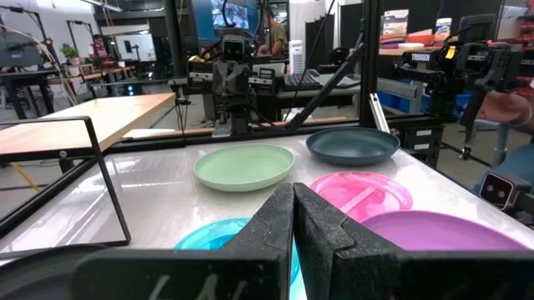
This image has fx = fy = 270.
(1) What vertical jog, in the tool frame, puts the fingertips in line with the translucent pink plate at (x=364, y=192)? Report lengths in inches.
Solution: 6.3 down
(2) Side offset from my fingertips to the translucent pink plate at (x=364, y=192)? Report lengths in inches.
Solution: 5.7 to the right
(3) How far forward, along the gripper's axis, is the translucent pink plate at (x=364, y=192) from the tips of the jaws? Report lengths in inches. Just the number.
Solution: 11.8
